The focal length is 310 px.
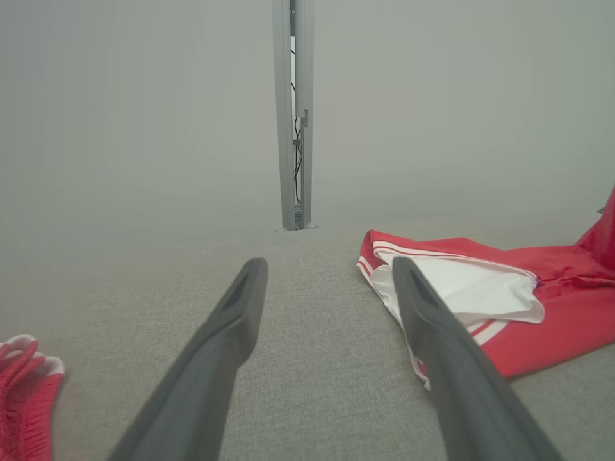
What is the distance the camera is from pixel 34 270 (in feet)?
1.211

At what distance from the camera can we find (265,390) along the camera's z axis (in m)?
0.211

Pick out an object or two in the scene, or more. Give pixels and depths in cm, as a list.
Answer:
- post (284, 117): 65.1 cm
- garment (565, 308): 25.3 cm

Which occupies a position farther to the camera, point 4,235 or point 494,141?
point 494,141

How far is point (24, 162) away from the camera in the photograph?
59.4 cm

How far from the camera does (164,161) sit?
0.640m

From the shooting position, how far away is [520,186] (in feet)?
2.673

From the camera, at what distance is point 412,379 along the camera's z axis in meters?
0.213

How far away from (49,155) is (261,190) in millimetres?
383

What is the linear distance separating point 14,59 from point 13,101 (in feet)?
0.220

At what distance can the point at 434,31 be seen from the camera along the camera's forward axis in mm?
628

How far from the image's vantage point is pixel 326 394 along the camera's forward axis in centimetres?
20.7

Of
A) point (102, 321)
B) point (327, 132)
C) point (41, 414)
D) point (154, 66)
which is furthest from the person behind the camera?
point (327, 132)

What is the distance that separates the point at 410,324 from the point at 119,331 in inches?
10.45

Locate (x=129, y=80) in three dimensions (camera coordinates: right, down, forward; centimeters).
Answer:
(-30.6, -25.9, 57.5)

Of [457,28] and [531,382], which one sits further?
[457,28]

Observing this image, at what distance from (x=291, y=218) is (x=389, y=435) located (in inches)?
23.42

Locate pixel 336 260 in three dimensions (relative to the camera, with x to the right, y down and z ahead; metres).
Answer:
(0.034, 0.036, 0.363)
